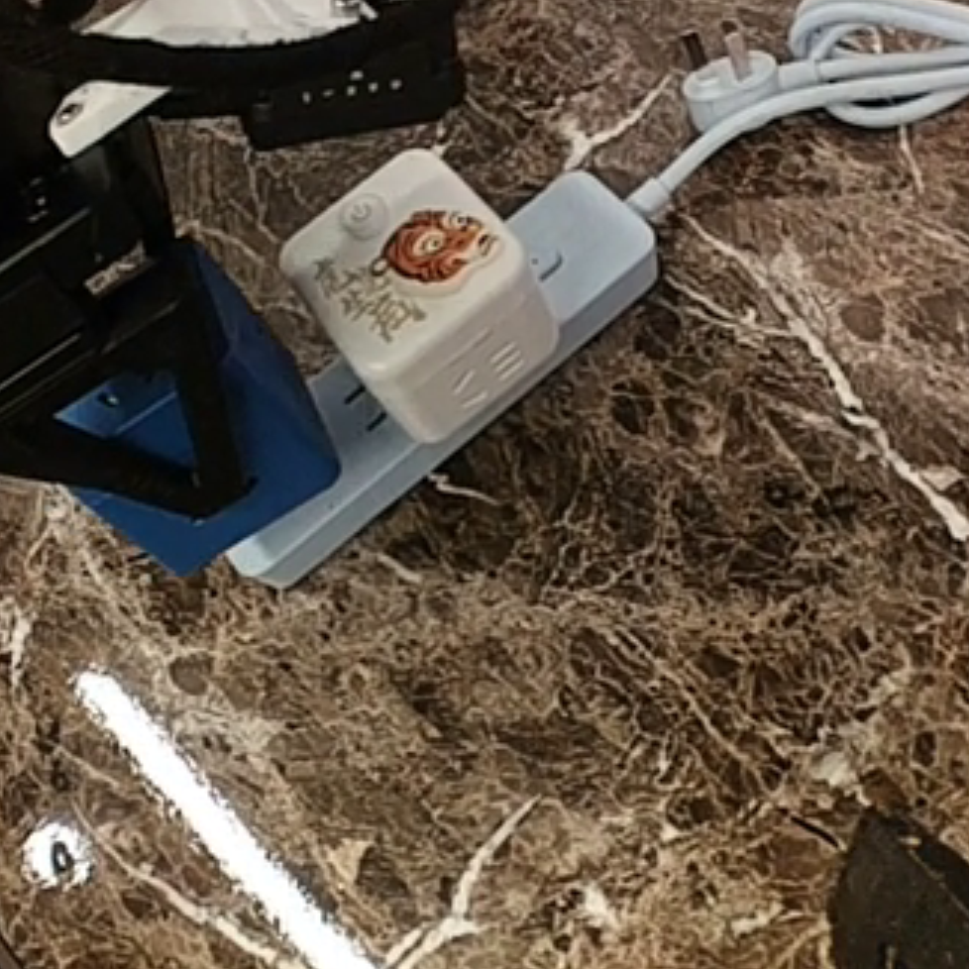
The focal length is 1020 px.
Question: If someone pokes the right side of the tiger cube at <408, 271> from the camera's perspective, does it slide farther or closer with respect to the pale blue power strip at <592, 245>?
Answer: farther

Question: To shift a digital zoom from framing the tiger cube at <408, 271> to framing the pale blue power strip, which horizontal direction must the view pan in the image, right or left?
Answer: right

